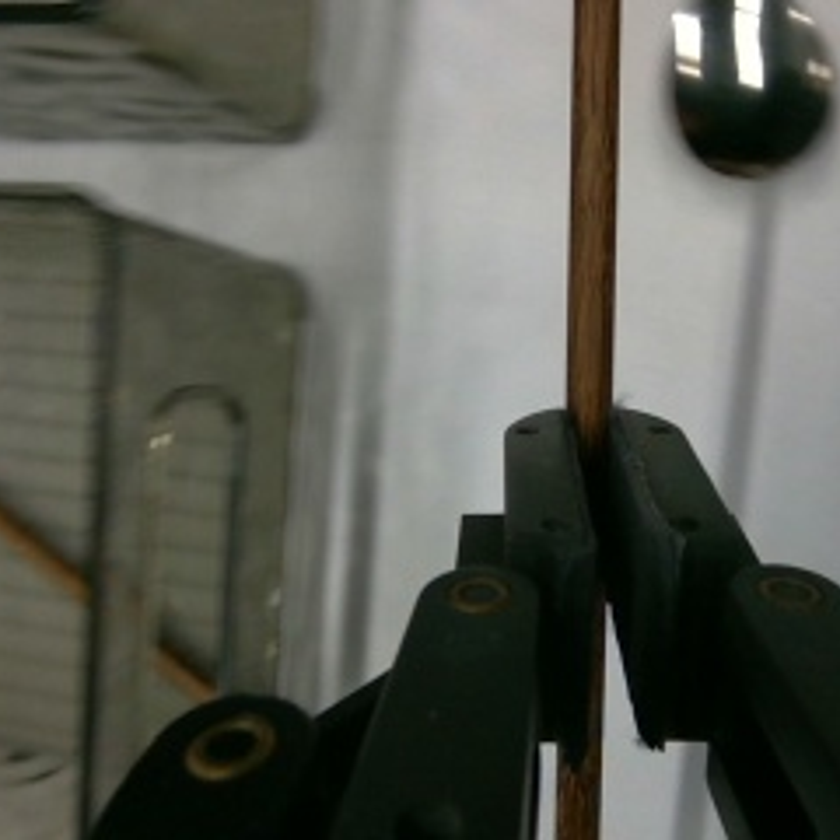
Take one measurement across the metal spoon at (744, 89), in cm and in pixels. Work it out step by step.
Actual span ≈ 3.6 cm
Opposite edges: (673, 89), (831, 89)
Span in pixels = 831 − 673 = 158 px
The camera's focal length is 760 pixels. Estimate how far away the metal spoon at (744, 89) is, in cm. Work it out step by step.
Distance = focal length × actual span ÷ span in pixels = 760 × 3.6 ÷ 158 = 17.3 cm
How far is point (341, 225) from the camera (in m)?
0.203
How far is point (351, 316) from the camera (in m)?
0.204
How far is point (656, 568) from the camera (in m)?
0.074
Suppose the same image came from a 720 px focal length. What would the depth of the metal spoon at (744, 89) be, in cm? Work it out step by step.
Distance = focal length × actual span ÷ span in pixels = 720 × 3.6 ÷ 158 = 16.4 cm
